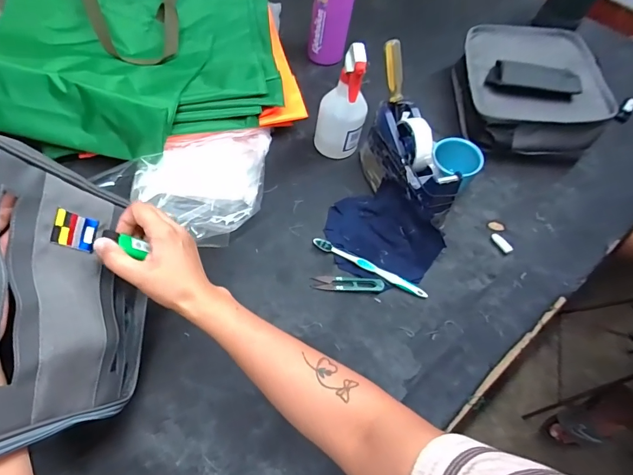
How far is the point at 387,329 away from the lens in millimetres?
545

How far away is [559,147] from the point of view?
740mm

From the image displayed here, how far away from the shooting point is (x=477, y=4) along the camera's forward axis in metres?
1.059

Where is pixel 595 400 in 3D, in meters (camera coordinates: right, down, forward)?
(0.784, 0.470, 1.192)

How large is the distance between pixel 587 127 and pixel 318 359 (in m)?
0.673

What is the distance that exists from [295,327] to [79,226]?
0.977 ft

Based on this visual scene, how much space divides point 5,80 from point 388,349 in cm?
67.5

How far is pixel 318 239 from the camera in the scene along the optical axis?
0.603m

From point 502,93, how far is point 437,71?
20.9cm

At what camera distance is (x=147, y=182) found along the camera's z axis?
1.983 feet

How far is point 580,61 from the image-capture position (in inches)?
32.25

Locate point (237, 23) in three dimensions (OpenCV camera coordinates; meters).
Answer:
(-0.161, -0.424, 0.775)

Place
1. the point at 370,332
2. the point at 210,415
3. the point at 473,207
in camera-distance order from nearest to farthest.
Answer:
the point at 210,415
the point at 370,332
the point at 473,207

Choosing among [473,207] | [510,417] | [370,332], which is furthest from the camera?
[510,417]

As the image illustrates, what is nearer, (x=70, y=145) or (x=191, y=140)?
(x=70, y=145)

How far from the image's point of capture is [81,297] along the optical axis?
1.059ft

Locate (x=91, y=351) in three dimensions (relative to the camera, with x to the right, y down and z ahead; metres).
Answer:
(-0.205, 0.103, 0.321)

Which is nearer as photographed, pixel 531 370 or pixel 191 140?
pixel 191 140

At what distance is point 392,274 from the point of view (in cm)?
57.6

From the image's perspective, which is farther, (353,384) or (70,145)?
(70,145)

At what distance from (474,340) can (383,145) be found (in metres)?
0.317

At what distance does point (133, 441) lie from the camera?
1.347ft

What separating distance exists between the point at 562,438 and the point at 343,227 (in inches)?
42.93
